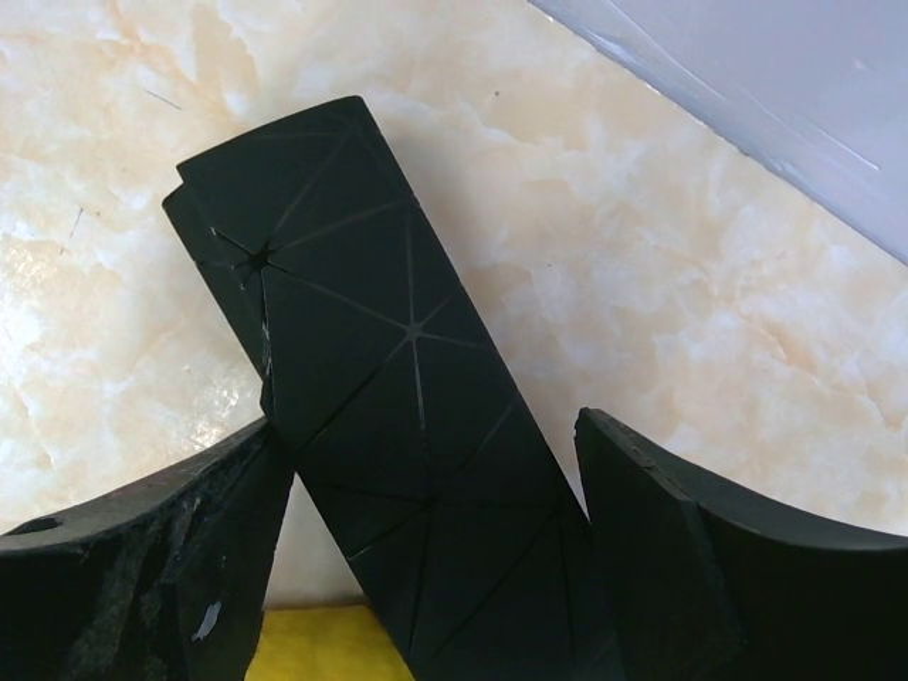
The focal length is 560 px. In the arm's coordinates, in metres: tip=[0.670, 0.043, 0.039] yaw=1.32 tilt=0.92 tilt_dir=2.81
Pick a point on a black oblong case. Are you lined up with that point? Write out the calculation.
Black oblong case: at (397, 383)
Spot straight below the gripper: (440, 420)
Error right in the image ~ -0.011 m
Error up in the image ~ 0.011 m
Image right, in the arm's axes = (cos(yaw), sin(yaw)) = (cos(1.32), sin(1.32)) = (0.248, 0.969)
Image up, in the arm's axes = (-sin(yaw), cos(yaw)) = (-0.969, 0.248)
Move = error right * image right + error up * image up = -0.011 * (0.248, 0.969) + 0.011 * (-0.969, 0.248) = (-0.013, -0.008) m
New position = tip + move = (0.670, 0.043) + (-0.013, -0.008) = (0.657, 0.035) m
Distance to move = sqrt((-0.013)**2 + (-0.008)**2) = 0.015 m
Lined up (within 0.02 m)? 0.015 < 0.02, so yes
